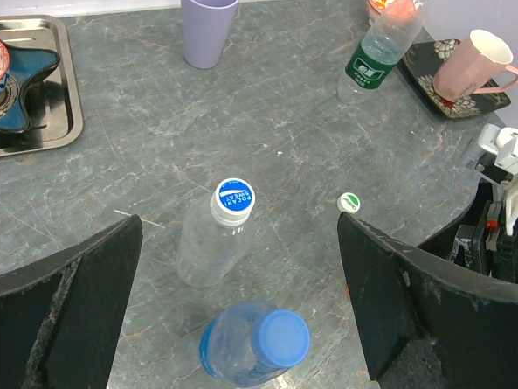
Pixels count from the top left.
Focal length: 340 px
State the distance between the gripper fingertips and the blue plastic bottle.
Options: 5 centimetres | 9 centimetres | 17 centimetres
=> 9 centimetres
